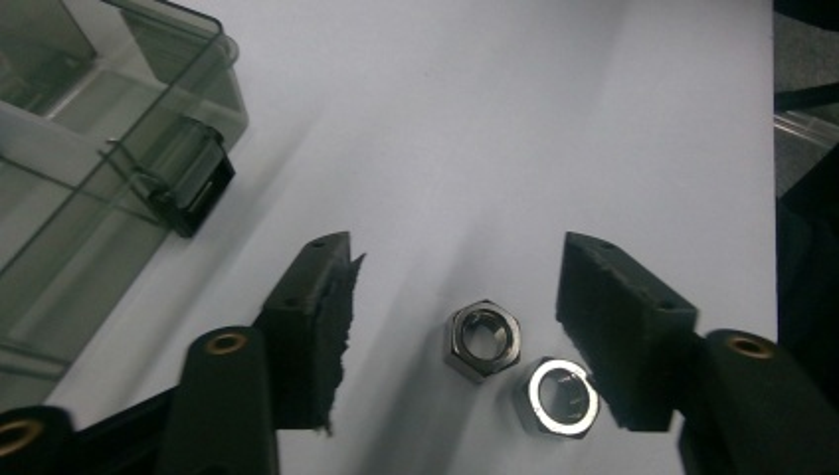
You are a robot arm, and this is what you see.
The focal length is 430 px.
<question>What width must the gripper clear to close on the nut at <485, 315>, in mm?</question>
<answer>around 21 mm</answer>
<question>Tell me the distance from the camera to the nut at <485, 315>. Measure in mm.</question>
<answer>around 130 mm</answer>
